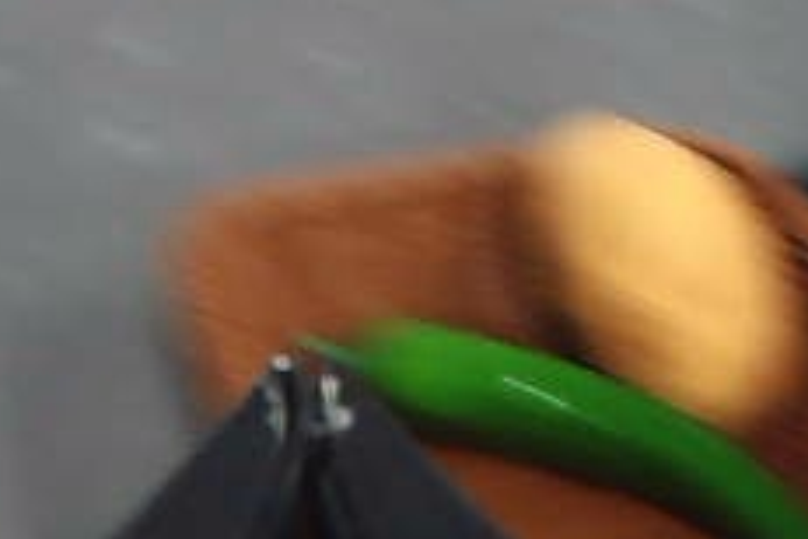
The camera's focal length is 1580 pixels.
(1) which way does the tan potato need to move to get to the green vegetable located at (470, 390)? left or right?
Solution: left
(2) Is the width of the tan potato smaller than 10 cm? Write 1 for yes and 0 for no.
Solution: 1
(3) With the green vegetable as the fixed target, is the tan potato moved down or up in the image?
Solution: down
